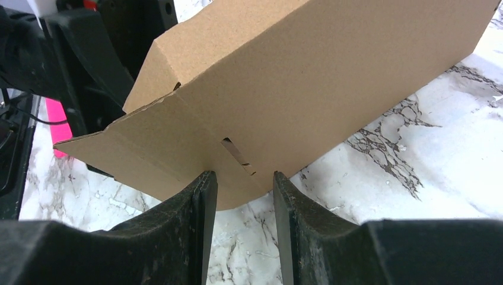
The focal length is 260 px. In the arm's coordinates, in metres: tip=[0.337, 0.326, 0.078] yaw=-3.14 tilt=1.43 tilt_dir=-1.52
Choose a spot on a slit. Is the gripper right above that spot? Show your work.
Slit: at (228, 143)
Where the gripper would land: (272, 209)
Gap right in the image ≈ -0.001 m
Gap up in the image ≈ 0.010 m
Image right, in the arm's axes = (cos(yaw), sin(yaw)) = (cos(-3.14), sin(-3.14)) = (-1.000, -0.002)
Image up, in the arm's axes = (-sin(yaw), cos(yaw)) = (0.002, -1.000)
Move = gap right × image right + gap up × image up = -0.001 × (-1.000, -0.002) + 0.010 × (0.002, -1.000) = (0.001, -0.010) m
Target = tip + move = (0.337, 0.326) + (0.001, -0.010) = (0.338, 0.316) m
Length of the move = √(0.001² + (-0.010)²) = 0.010 m
Lined up (within 0.02 m)? 0.010 < 0.02, so yes
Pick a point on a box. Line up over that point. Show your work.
Box: at (271, 74)
Where the gripper would land: (272, 209)
Gap right in the image ≈ 0.030 m
Gap up in the image ≈ 0.025 m
Image right, in the arm's axes = (cos(yaw), sin(yaw)) = (cos(-3.14), sin(-3.14)) = (-1.000, -0.002)
Image up, in the arm's axes = (-sin(yaw), cos(yaw)) = (0.002, -1.000)
Move = gap right × image right + gap up × image up = 0.030 × (-1.000, -0.002) + 0.025 × (0.002, -1.000) = (-0.030, -0.025) m
Target = tip + move = (0.337, 0.326) + (-0.030, -0.025) = (0.307, 0.301) m
Length of the move = √((-0.030)² + (-0.025)²) = 0.039 m
Lined up already (within 0.02 m)? 0.039 ≥ 0.02, so no
